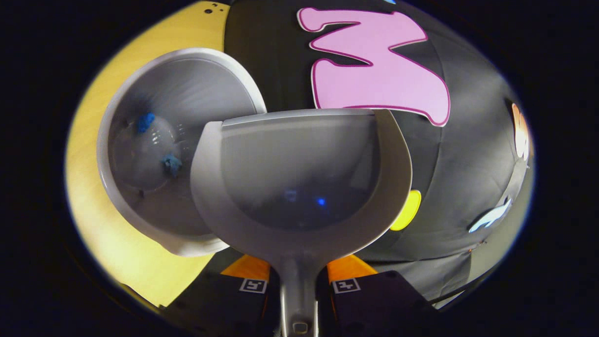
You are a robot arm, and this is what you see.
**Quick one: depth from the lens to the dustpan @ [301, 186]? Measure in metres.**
~0.157 m

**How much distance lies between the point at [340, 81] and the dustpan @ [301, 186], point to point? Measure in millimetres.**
~282 mm

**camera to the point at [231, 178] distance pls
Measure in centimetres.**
~16.4 cm

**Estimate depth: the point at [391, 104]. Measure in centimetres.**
~27.4 cm

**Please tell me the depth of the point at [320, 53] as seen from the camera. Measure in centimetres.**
~26.4 cm

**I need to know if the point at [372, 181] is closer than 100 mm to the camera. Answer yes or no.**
no

